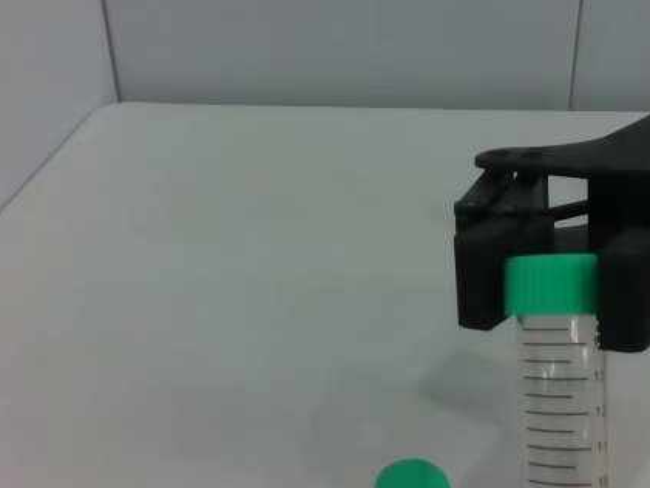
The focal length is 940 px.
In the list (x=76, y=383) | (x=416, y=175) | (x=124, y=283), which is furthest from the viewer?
(x=416, y=175)

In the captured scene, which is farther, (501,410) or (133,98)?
(133,98)

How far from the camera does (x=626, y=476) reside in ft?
1.36

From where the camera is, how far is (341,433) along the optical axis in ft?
1.44

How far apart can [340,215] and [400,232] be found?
4.5cm

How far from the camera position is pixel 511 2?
0.72 m

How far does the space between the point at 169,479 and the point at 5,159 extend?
299 millimetres

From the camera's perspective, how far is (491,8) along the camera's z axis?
0.73 metres

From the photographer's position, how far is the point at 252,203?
24.98 inches

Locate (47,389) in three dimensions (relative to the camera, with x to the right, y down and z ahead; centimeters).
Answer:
(-13.8, 7.3, 47.1)

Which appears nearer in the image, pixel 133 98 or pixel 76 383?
pixel 76 383

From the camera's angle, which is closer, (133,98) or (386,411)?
(386,411)

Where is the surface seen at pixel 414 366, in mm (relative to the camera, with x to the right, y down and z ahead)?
(46, 63, 481)

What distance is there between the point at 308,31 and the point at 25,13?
0.22 metres

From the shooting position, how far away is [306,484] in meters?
0.41

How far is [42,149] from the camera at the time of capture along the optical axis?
2.219 ft

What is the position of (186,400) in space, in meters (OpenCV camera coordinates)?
(-0.068, 0.077, 0.462)

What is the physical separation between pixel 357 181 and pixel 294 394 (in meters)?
0.23

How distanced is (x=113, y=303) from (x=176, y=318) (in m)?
0.04

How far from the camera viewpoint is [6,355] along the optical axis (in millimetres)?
495

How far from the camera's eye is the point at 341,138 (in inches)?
28.37

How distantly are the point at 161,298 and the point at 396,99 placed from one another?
32.2 centimetres

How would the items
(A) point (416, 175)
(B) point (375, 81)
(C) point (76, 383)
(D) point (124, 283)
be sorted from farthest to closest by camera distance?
(B) point (375, 81) → (A) point (416, 175) → (D) point (124, 283) → (C) point (76, 383)
